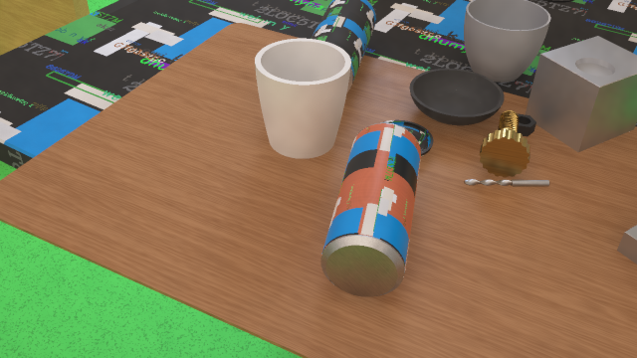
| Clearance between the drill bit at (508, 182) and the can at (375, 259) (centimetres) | 4.1 |
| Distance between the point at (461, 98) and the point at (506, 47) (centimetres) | 6.2 |
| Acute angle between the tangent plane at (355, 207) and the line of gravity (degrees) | 68 |
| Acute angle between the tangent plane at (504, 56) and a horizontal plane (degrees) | 79 |
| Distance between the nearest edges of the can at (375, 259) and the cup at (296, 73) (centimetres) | 2.8 |
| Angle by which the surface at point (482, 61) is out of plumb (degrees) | 18 |
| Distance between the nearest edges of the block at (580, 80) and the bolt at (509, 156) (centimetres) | 3.3 |
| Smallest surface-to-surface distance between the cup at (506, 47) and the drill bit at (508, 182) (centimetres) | 15.0 |
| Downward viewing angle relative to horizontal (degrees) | 38 |
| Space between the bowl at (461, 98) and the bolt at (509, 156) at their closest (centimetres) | 0.6 |
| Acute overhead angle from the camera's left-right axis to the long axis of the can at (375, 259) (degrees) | 79 |
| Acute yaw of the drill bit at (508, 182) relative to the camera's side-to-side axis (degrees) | 1 |
